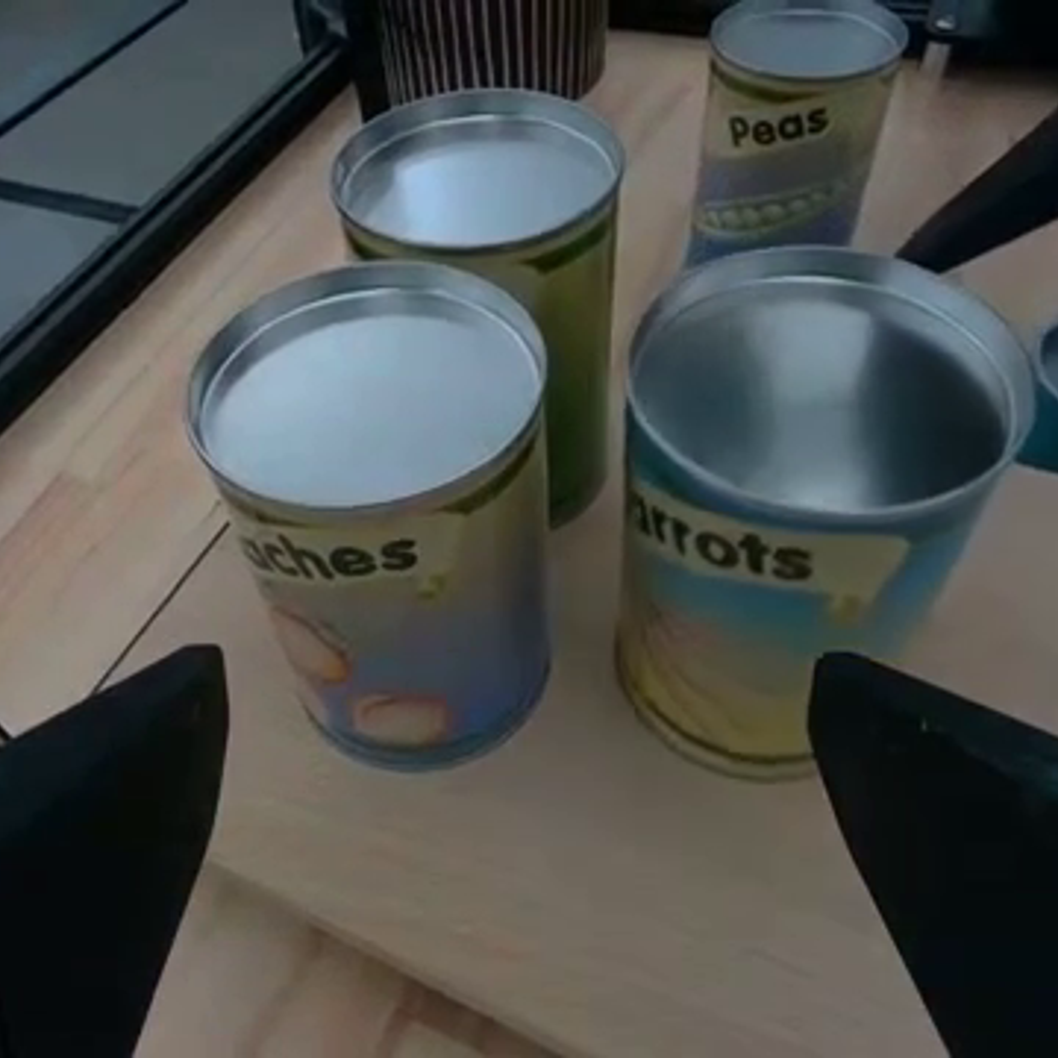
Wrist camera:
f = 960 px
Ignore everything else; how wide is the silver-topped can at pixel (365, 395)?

Close to 0.058 m.

